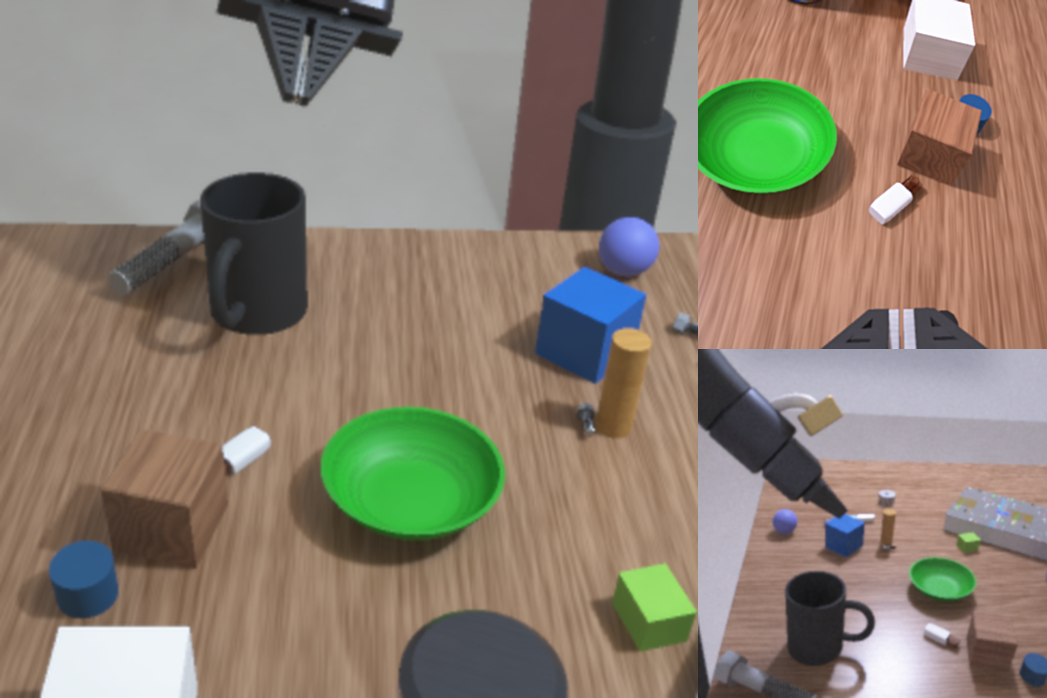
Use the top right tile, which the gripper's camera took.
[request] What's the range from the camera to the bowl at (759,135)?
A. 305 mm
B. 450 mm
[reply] A
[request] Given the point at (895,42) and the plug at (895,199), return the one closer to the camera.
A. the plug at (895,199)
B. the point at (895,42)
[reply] A
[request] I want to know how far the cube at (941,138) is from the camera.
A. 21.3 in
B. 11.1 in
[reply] B
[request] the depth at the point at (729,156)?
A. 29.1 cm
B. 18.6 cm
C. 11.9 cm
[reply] A
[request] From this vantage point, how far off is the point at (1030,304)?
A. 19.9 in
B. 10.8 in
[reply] B
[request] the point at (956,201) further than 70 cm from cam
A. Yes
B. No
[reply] B
